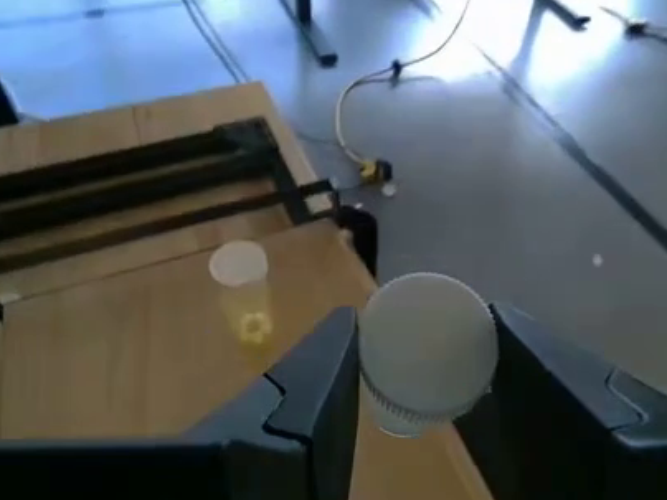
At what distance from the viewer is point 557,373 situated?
0.072 m

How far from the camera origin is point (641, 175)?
6.120ft

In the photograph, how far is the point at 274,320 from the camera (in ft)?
1.010

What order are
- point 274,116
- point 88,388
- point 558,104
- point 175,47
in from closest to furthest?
1. point 88,388
2. point 274,116
3. point 558,104
4. point 175,47

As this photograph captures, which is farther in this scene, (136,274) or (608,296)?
(608,296)

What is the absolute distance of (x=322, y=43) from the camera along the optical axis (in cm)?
240.7

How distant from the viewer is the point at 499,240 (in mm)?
1670

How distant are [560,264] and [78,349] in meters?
1.545

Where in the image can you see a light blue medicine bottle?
[428, 347]

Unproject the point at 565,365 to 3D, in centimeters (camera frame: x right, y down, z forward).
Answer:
(3.3, 1.7, 7.4)

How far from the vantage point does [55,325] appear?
30.6cm

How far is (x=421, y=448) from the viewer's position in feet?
0.853

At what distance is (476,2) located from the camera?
273.4 cm

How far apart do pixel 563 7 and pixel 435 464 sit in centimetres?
298.8

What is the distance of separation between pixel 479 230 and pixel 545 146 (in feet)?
1.813

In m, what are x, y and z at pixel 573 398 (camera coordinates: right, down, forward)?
(0.030, 0.019, 0.065)

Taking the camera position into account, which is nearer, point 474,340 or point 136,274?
point 474,340

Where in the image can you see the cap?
(378, 405)

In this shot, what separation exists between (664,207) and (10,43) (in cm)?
267.3
